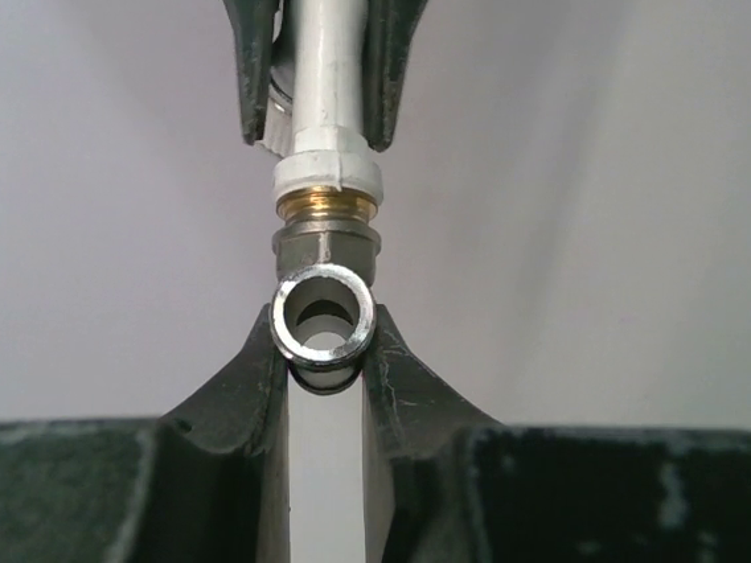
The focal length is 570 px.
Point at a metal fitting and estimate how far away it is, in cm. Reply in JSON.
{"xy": [324, 298], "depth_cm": 12.1}
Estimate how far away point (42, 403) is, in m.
0.64
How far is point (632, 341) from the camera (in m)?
0.32
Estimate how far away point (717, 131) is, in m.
0.30
